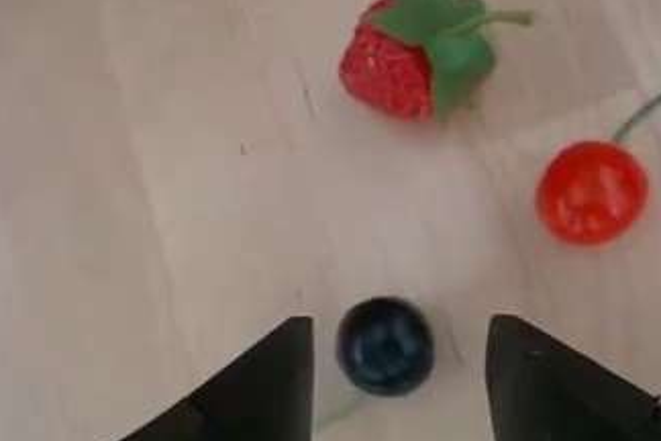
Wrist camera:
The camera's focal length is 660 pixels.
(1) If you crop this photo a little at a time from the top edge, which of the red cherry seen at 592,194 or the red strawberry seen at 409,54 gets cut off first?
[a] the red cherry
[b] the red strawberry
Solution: [b] the red strawberry
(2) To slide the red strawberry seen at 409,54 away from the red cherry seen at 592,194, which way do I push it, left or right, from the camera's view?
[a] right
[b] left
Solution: [b] left
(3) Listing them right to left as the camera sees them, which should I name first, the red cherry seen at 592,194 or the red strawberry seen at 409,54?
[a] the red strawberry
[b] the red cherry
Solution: [b] the red cherry
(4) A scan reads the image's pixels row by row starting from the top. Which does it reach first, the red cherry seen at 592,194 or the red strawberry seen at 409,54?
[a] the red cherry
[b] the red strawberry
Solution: [b] the red strawberry
